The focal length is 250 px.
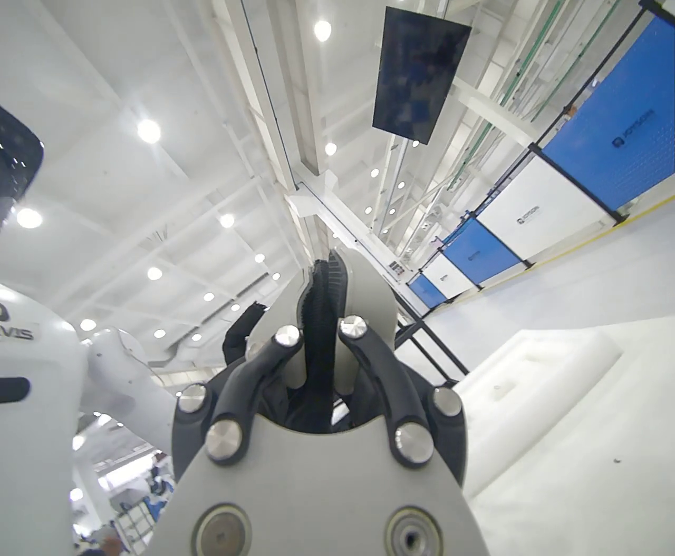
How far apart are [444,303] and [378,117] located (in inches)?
182.63

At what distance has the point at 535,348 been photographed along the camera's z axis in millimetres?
437

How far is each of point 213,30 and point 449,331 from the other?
207.38 inches

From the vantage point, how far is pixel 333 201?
5.430 meters

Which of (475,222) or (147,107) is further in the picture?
(475,222)

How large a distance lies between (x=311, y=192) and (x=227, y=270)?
2729mm

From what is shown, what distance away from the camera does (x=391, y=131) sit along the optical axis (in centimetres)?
340.6

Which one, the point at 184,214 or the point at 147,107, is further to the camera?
the point at 184,214

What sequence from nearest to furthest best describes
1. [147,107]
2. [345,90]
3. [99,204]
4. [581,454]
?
[581,454] < [147,107] < [99,204] < [345,90]

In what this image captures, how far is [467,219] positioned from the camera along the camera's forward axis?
4156mm

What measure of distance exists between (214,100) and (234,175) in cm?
131.1

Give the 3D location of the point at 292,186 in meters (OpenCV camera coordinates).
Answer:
(-0.771, -1.705, 5.256)

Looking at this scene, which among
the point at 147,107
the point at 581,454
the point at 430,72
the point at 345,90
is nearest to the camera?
the point at 581,454

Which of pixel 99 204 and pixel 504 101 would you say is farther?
pixel 504 101

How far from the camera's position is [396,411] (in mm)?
63

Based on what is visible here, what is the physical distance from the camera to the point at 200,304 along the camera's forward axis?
6096 millimetres

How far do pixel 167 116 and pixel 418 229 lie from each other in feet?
19.924

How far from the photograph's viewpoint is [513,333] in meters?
2.325

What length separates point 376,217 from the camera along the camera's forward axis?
7.195 m

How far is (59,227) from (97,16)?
2.750 m

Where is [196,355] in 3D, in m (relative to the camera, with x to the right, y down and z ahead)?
(-3.450, 2.281, 6.514)

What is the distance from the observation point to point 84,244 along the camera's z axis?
376.0 cm

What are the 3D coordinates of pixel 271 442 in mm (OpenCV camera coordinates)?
(-14, 41, 59)
